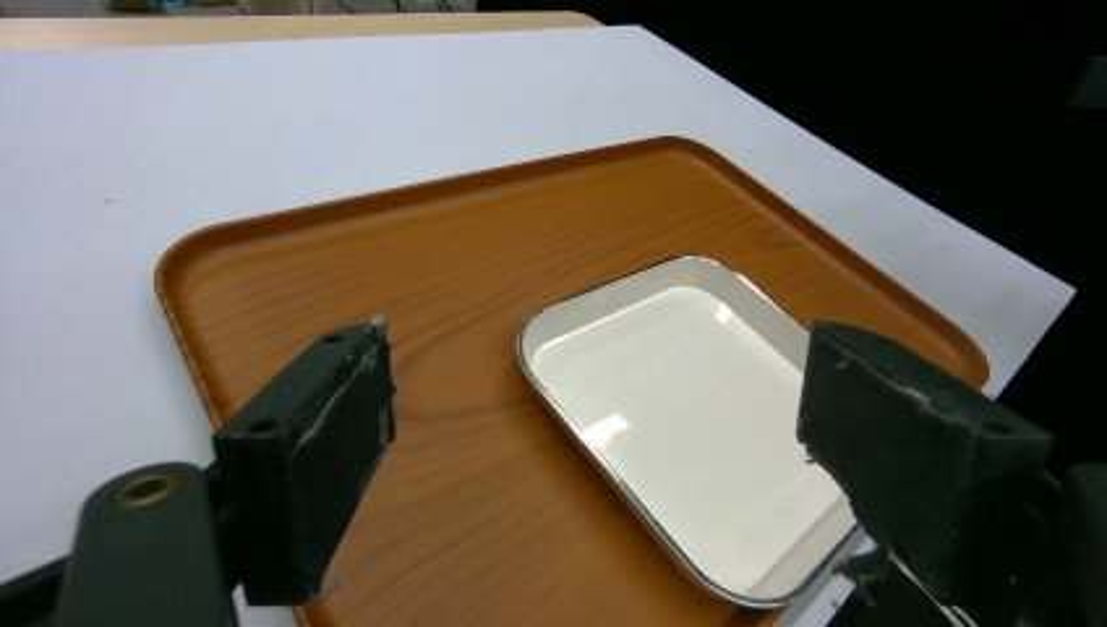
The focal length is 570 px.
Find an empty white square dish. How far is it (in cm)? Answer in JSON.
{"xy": [680, 393], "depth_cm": 27.4}
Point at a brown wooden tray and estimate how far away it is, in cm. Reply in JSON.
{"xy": [432, 246], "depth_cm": 30.3}
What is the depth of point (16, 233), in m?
0.248
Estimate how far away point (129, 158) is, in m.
0.300
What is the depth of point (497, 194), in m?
0.350
